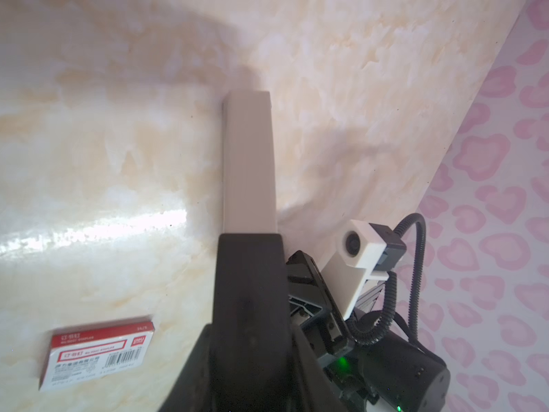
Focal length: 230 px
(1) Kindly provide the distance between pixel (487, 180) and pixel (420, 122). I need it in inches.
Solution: Around 11.1 inches
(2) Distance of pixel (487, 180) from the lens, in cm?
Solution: Around 53.2 centimetres
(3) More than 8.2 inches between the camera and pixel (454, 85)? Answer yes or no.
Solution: Yes
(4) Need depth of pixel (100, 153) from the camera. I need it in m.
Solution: Around 0.119 metres
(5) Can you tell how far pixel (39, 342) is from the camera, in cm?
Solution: Around 14.0 centimetres
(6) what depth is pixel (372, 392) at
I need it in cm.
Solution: Around 26.9 centimetres
